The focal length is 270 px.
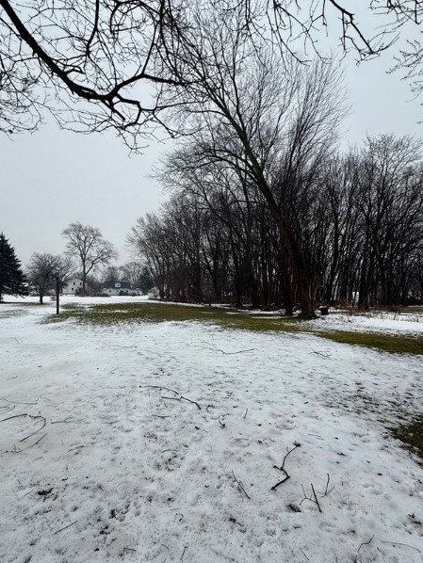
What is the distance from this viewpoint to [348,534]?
1485 mm

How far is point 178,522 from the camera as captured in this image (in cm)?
151

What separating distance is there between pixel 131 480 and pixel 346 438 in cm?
197

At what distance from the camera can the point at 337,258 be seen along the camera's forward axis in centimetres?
2803

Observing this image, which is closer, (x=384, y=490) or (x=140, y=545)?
(x=140, y=545)

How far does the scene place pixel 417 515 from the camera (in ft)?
5.39

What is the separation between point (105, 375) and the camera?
12.6 feet

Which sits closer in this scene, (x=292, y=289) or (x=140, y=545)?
(x=140, y=545)

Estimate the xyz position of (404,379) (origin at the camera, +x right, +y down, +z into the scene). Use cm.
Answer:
(291, 152, 407)

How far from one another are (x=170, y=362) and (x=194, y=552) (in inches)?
129

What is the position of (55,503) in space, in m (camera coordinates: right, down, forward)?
(-1.04, 1.47, 1.59)

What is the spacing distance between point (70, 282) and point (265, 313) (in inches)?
2941

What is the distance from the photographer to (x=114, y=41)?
4.02 meters

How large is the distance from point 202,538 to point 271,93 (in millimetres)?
17420

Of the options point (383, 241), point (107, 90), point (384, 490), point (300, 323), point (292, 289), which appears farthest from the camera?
point (383, 241)

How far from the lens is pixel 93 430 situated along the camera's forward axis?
2.42 m

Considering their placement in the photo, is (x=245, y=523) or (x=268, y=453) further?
(x=268, y=453)

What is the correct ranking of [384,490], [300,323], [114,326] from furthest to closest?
[300,323] > [114,326] > [384,490]

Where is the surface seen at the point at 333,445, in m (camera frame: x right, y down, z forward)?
(1.09, 1.50, 2.33)

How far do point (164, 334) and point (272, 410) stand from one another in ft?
15.8

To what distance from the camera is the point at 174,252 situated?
3418 centimetres

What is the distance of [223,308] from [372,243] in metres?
16.0

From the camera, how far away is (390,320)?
38.2 feet
